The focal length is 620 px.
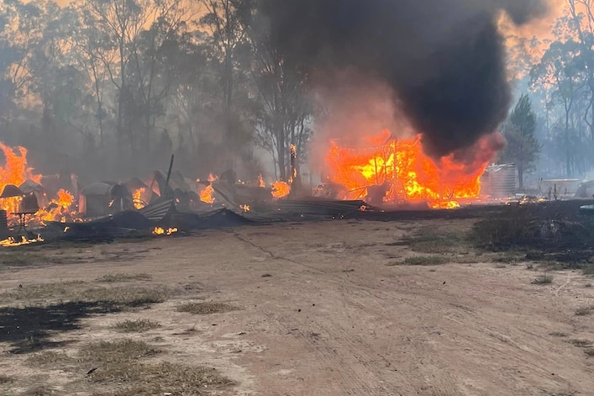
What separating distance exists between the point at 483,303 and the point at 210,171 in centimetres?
5428

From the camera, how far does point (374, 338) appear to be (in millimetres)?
9250

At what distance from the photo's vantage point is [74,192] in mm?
51642

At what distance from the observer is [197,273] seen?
16606 millimetres

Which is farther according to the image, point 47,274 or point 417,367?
point 47,274

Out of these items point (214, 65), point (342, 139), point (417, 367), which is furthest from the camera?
point (214, 65)

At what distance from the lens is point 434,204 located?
39419mm

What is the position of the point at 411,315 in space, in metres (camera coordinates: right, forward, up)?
(1.96, 10.67, -2.01)

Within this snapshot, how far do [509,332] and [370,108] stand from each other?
125ft

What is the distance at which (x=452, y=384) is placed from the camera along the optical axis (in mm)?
7055

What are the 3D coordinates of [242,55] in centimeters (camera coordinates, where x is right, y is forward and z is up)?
(-542, 6187, 1411)

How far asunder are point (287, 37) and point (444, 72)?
557 inches

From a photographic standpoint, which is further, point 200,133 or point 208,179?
point 200,133

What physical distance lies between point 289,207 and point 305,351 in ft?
100

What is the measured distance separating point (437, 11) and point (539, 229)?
2053 centimetres

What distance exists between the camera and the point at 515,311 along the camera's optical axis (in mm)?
10733

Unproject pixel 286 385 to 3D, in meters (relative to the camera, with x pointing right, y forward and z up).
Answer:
(-0.12, 7.22, -2.14)

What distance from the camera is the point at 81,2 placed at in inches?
2670

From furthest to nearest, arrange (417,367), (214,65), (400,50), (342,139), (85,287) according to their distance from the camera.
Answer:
(214,65) > (342,139) > (400,50) > (85,287) > (417,367)

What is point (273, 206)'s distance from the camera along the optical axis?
134 feet

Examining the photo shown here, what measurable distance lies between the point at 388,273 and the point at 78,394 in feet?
31.4

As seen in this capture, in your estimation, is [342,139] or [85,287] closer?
[85,287]

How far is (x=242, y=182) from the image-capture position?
5510 centimetres
